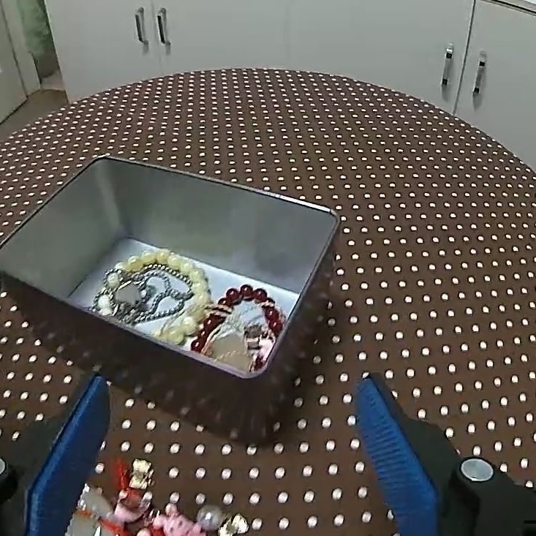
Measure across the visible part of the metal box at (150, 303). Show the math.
Real size: about 11.1 cm
Opposite edges: (118, 385), (200, 176)
Size in the image = sqrt((200 - 118)^2 + (385 - 176)^2) = 225 px
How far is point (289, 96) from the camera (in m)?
0.42
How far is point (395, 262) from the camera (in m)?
0.27
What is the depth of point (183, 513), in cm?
17.5
